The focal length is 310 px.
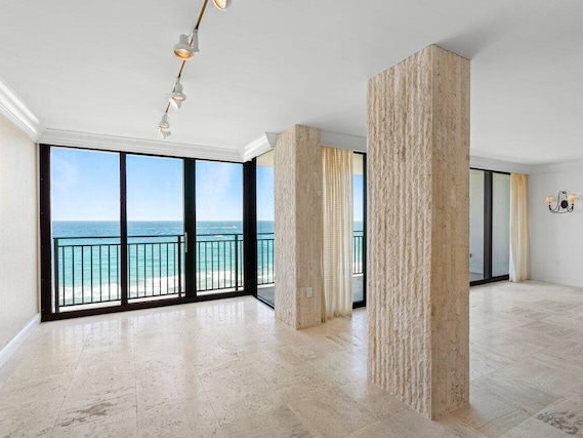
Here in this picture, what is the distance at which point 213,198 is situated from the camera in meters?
5.59

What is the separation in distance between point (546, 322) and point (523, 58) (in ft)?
11.4

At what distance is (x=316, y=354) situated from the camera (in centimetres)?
312

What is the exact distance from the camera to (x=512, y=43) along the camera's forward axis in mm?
1990

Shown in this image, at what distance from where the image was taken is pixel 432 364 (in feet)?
6.64

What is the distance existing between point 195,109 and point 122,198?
210 centimetres

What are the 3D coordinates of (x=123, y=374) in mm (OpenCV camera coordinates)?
(-1453, 1350, 2764)

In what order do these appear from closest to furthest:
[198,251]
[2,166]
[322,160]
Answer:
[2,166]
[322,160]
[198,251]

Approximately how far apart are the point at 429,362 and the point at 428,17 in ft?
6.86

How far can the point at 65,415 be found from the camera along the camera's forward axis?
2205 mm

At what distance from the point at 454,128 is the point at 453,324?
1342 mm

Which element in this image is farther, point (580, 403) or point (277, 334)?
point (277, 334)

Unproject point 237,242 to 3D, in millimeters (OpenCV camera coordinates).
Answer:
(-986, 431, 5777)

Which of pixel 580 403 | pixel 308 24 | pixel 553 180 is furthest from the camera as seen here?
pixel 553 180

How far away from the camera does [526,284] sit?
6342mm

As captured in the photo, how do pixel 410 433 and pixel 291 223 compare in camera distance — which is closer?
pixel 410 433

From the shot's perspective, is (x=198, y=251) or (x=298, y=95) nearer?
(x=298, y=95)

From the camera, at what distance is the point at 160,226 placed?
9.03m

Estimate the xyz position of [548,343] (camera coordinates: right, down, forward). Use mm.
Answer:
(2786, 1341, 3315)

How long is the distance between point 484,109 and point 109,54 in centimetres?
346

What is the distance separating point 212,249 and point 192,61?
399 centimetres

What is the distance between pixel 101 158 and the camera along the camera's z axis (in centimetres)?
514

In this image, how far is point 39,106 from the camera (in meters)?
3.24
